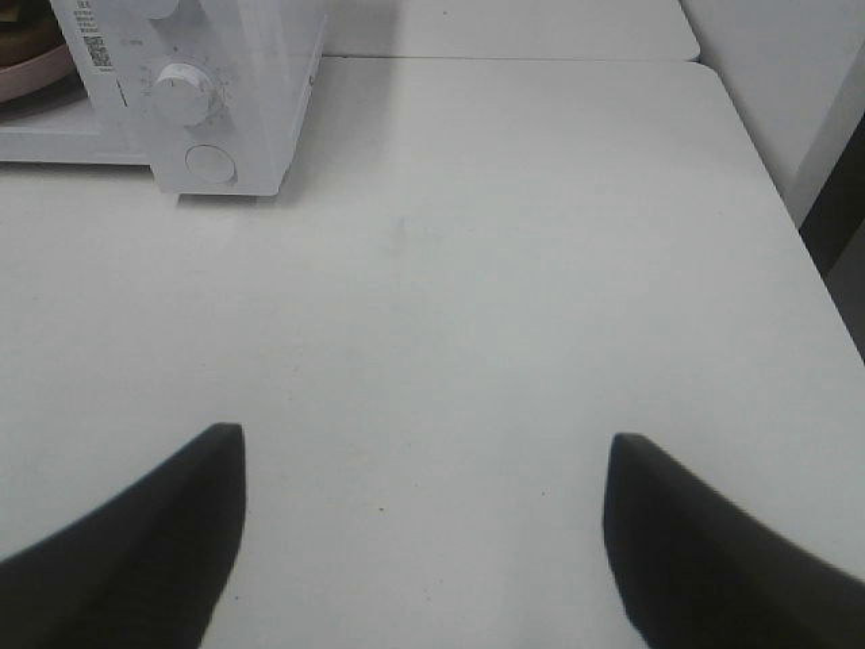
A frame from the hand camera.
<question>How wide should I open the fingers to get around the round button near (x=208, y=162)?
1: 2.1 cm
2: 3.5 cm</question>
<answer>2</answer>
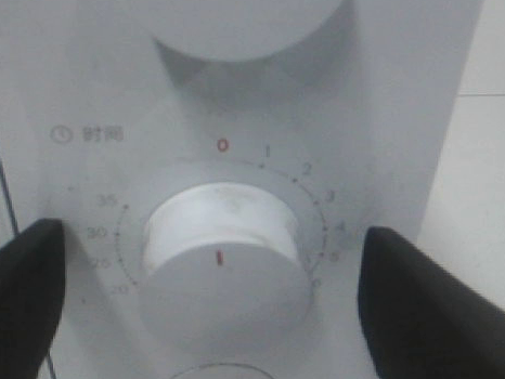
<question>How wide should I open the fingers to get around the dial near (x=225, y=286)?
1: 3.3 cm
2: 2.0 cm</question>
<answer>1</answer>
